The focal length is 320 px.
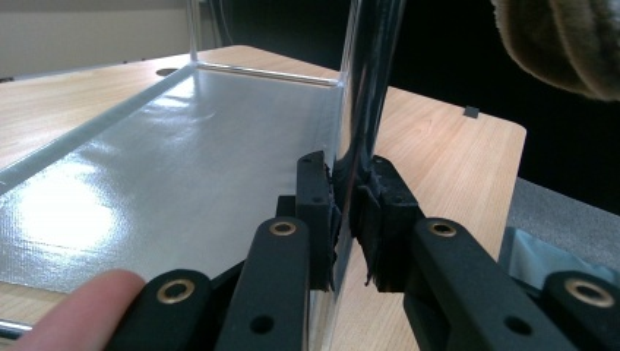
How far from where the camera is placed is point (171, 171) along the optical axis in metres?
0.29

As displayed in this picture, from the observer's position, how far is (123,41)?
1.55 metres

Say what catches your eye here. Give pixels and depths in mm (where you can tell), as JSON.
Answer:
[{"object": "cloth", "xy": [563, 44]}, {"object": "rack", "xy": [182, 167], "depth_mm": 300}]

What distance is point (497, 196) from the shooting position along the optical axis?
0.31 metres

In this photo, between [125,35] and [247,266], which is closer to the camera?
[247,266]

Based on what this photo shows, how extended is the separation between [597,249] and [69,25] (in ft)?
7.57

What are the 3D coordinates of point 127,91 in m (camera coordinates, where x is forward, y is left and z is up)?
(0.440, 0.253, 0.117)

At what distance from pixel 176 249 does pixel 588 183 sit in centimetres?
134.0

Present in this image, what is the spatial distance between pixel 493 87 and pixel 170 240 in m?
1.09

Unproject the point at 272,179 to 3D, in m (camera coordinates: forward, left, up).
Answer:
(0.298, 0.035, -0.003)

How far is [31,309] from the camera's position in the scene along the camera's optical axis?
6.80 inches

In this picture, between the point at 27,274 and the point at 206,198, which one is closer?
the point at 27,274

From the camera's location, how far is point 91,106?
1.282 ft

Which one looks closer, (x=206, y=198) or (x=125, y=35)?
(x=206, y=198)

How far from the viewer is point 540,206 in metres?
1.39

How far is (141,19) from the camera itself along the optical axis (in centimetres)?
158.7

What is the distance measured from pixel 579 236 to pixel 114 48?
220.7 cm

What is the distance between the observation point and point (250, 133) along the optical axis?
1.211 feet
